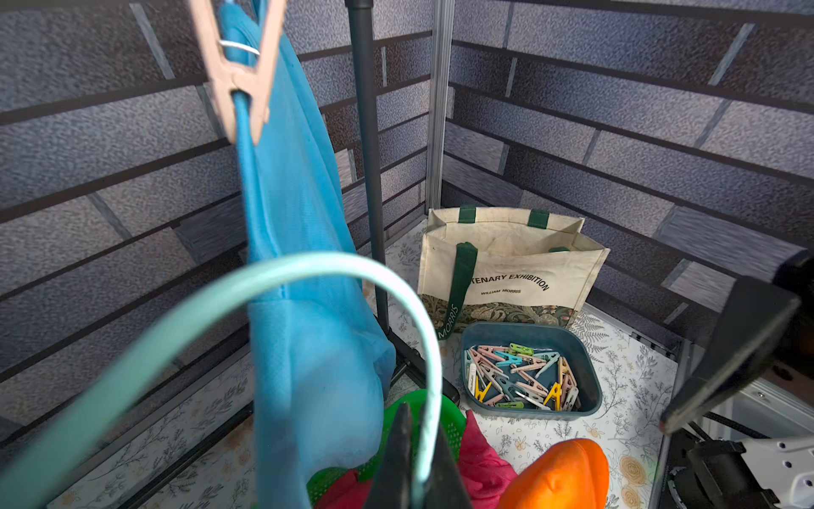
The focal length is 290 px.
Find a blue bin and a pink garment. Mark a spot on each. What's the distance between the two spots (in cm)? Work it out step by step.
Blue bin: pixel (484, 333), depth ~ 61.4 cm
Pink garment: pixel (487, 474), depth ~ 38.7 cm
Gap in the image plane ~ 13.1 cm
Depth gap = 61.4 - 38.7 = 22.7 cm
Total distance = sqrt(gap in the image plane**2 + depth gap**2) = sqrt(13.1**2 + 22.7**2) = 26.2 cm
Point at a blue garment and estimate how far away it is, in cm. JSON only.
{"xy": [323, 352], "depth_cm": 13.7}
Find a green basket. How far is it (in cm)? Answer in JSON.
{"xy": [453, 419], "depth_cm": 44.9}
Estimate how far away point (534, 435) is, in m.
0.515
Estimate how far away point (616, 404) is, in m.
0.553
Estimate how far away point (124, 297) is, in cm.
44.0
